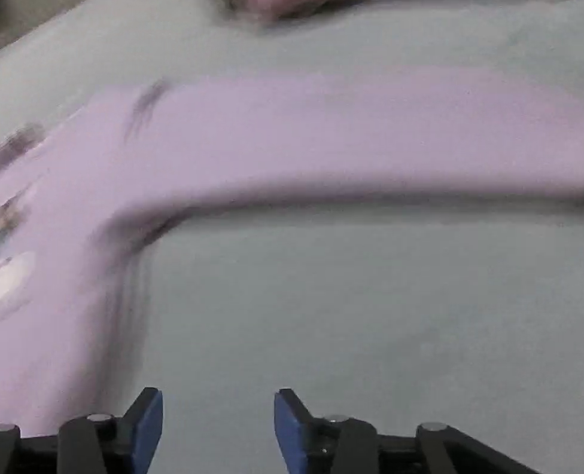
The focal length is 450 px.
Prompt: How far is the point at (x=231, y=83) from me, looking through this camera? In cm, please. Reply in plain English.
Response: 42.8 cm from the camera.

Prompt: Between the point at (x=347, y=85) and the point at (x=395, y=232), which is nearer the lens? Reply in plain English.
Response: The point at (x=395, y=232) sits closer.

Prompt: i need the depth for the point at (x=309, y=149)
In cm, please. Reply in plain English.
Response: Its depth is about 31.4 cm.

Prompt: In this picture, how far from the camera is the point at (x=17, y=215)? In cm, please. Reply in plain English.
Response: The depth is 37.5 cm.

